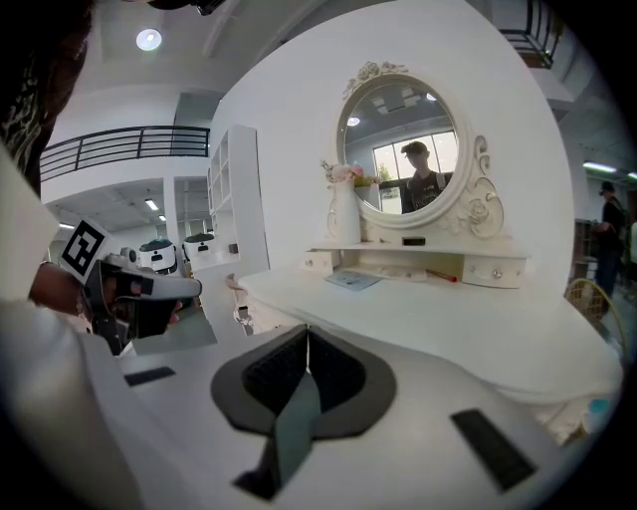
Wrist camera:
drawer visible	Y.
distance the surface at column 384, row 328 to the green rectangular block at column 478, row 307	Not found.
true distance the surface at column 425, row 326 to the surface at column 298, row 125	103.7 centimetres.
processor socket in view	N.
